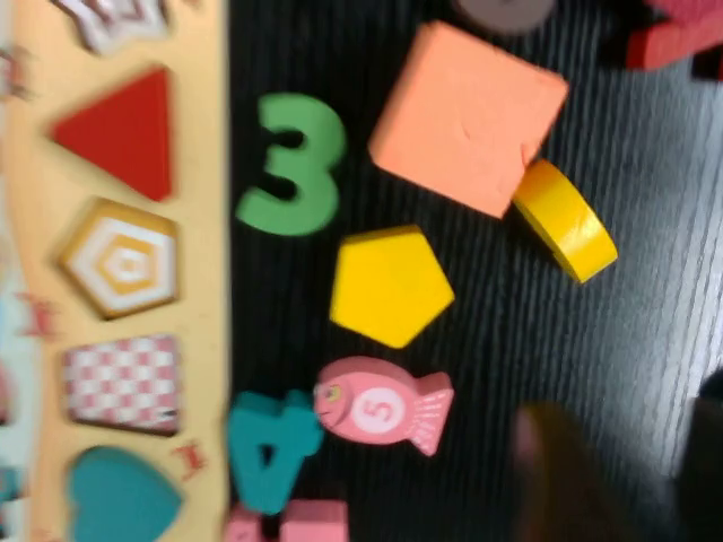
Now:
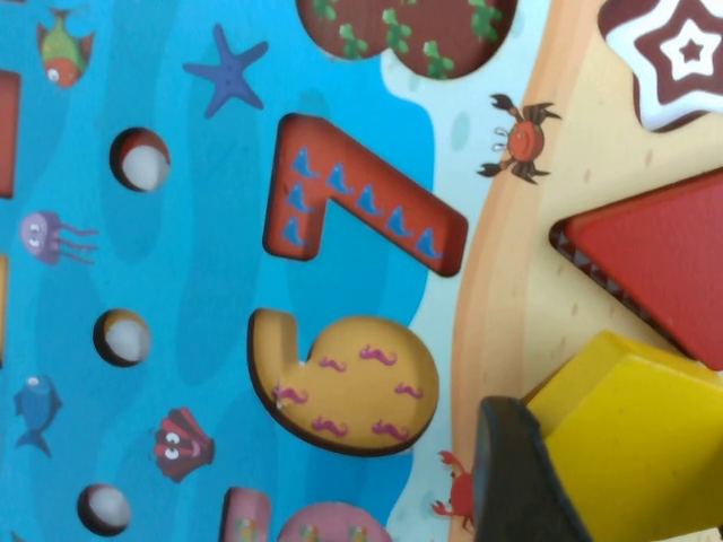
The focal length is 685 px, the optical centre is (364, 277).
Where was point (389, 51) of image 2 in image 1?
out of view
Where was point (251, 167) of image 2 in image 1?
out of view
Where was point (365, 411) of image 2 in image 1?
out of view
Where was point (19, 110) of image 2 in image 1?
out of view
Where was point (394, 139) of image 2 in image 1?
out of view
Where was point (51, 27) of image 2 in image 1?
out of view
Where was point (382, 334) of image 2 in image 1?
out of view
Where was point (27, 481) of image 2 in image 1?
out of view
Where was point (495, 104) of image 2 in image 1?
out of view
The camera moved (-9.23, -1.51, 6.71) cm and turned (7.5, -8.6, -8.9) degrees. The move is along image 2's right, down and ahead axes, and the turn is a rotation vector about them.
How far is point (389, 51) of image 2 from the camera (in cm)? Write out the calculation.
Match in image 1: out of view, so can't triangulate
Estimated depth: about 12.3 cm
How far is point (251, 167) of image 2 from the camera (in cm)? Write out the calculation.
Match in image 1: out of view, so can't triangulate
Estimated depth: about 12.9 cm
